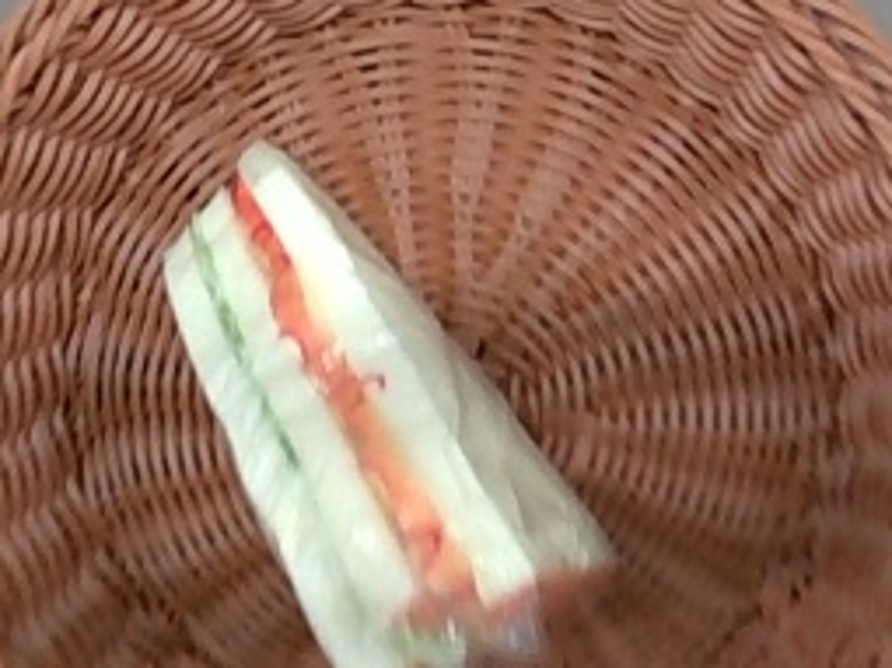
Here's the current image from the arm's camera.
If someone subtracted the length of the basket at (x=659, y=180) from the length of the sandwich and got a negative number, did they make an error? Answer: No
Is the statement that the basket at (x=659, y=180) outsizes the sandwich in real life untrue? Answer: No
